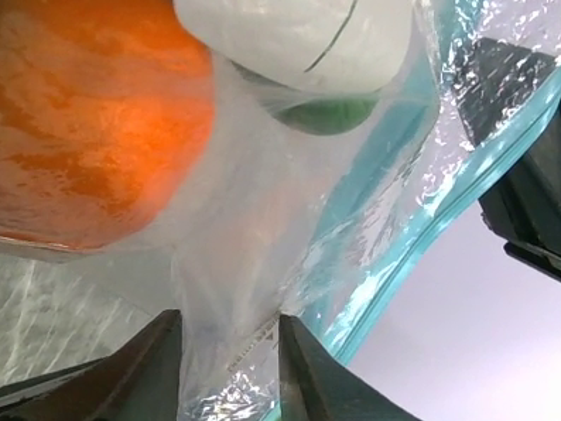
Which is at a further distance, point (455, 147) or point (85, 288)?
point (85, 288)

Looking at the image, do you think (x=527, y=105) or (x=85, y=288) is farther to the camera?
(x=85, y=288)

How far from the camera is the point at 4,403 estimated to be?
27.2 centimetres

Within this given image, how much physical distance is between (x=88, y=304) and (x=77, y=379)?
0.264 metres

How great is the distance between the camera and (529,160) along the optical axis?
180 millimetres

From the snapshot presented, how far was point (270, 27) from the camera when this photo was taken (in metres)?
0.082

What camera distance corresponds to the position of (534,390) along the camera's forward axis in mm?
745

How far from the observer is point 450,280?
30.69 inches

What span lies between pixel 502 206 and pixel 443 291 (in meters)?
0.599

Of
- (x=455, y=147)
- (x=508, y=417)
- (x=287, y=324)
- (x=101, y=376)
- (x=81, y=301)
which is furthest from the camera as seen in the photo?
(x=508, y=417)

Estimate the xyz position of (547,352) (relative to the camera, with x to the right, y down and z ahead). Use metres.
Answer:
(0.361, 0.193, 0.749)

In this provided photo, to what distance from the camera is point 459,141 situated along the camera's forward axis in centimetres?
16.2

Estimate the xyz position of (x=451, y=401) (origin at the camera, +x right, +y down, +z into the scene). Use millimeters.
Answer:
(238, 266, 759)

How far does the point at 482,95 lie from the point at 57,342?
10.51 inches

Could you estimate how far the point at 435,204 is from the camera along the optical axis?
0.542 feet

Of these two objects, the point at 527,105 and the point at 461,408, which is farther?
the point at 461,408

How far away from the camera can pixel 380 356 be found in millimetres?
780

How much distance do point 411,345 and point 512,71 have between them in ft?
2.192

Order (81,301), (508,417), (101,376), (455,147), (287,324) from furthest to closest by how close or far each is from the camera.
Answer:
(508,417)
(81,301)
(455,147)
(287,324)
(101,376)

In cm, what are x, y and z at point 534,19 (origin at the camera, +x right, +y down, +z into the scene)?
(6.9, -5.2, 15.8)

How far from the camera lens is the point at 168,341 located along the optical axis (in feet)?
0.404

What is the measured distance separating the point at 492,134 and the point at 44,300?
233 millimetres

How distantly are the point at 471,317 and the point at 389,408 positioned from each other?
0.739 m
